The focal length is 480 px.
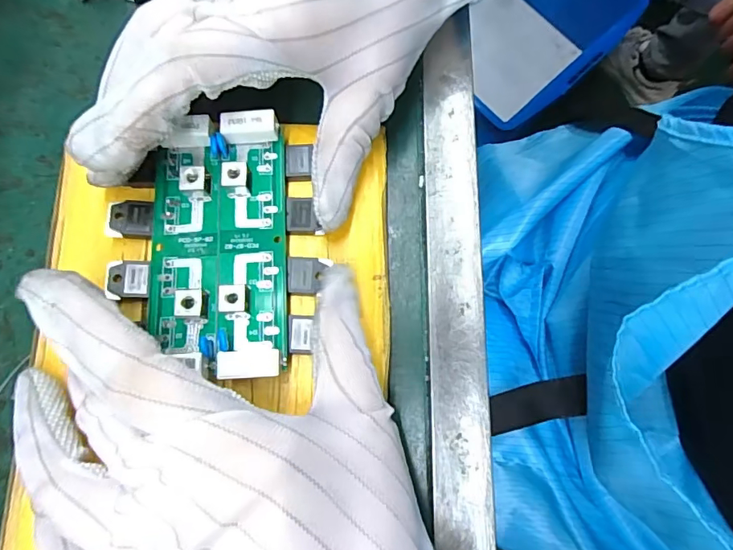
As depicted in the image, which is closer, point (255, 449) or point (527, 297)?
point (255, 449)

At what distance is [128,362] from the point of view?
0.140m

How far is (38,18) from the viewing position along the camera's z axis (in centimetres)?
24.1

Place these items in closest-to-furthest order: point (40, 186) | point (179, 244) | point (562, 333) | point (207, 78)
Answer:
point (207, 78) < point (179, 244) < point (40, 186) < point (562, 333)

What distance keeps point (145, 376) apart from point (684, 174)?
21.1 cm

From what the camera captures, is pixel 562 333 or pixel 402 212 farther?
pixel 562 333

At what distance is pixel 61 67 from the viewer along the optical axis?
0.776ft

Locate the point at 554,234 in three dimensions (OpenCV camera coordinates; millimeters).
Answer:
(137, -29, 346)

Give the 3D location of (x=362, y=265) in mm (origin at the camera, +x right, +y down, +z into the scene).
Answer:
(-2, -4, 202)

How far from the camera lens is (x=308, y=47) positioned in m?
0.181

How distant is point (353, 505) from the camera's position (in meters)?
0.138

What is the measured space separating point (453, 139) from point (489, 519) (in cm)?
16.6

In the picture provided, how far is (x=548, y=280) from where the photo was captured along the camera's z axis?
0.338 meters

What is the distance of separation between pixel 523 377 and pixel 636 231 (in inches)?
6.09

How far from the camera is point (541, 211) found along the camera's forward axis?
0.343m

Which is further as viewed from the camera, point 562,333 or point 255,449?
point 562,333

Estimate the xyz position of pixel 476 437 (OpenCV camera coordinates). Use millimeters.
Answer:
(45, 66, 195)

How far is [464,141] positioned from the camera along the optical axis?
0.226 m

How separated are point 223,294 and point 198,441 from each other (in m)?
0.059

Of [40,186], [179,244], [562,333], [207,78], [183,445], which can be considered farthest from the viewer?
[562,333]

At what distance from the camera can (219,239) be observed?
192 millimetres

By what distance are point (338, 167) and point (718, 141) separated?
5.50 inches
